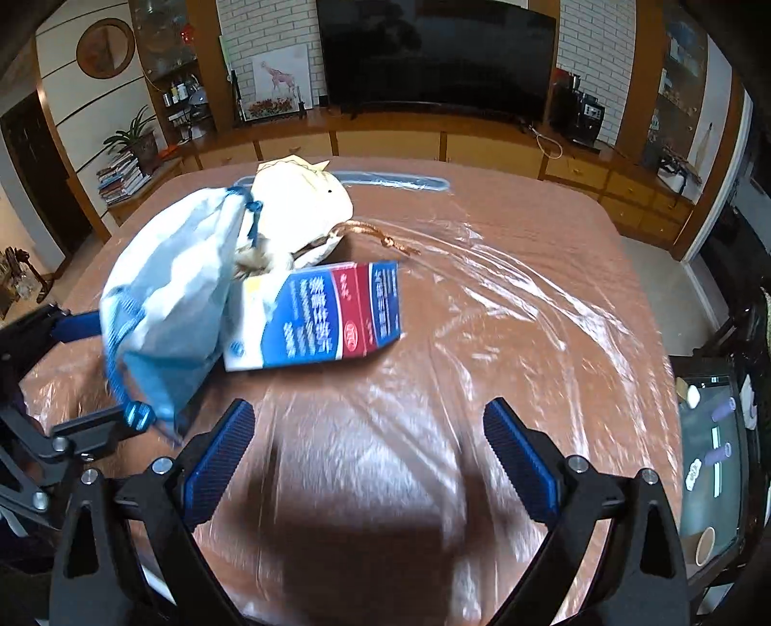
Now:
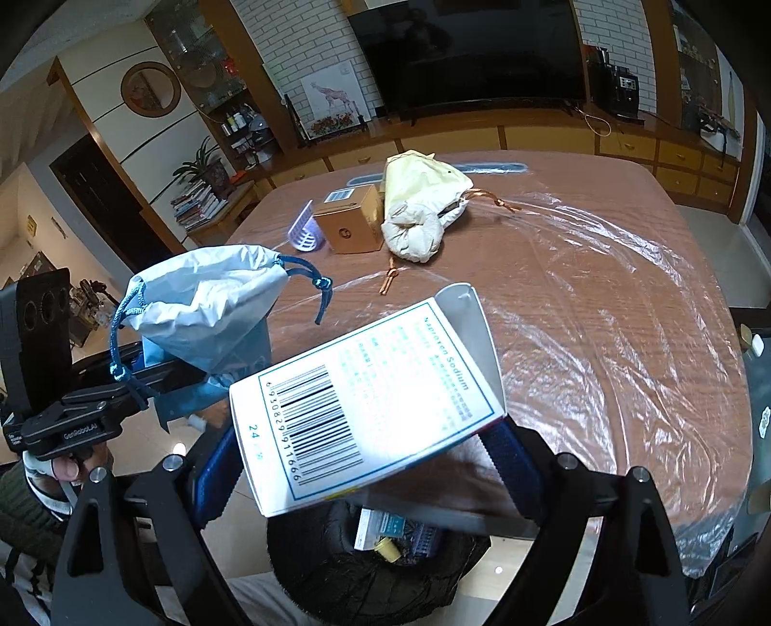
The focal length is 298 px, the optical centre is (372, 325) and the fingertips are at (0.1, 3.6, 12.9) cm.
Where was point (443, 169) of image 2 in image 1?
[323, 187]
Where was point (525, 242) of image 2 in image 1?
[417, 295]
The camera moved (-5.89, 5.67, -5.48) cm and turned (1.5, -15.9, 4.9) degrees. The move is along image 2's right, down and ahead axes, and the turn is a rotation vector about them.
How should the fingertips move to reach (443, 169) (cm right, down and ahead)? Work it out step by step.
In image 1: (323, 187)
Lens distortion: too large to triangulate
Depth by eye ≈ 27.7 cm
Right of the camera ≈ 7.5 cm
Down from the camera ≈ -16.4 cm
Offset = (right, down, depth) - fingertips = (7.5, -16.4, 27.7) - (0.1, 3.6, 12.9) = (7.4, -20.0, 14.8) cm
Between the fingers? no
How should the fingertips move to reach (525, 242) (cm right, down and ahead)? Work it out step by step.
In image 1: (417, 295)
Lens distortion: too large to triangulate
Depth by eye ≈ 24.4 cm
Right of the camera ≈ 14.3 cm
Down from the camera ≈ -7.8 cm
Offset = (right, down, depth) - fingertips = (14.3, -7.8, 24.4) - (0.1, 3.6, 12.9) = (14.2, -11.4, 11.5) cm
Between the fingers? no
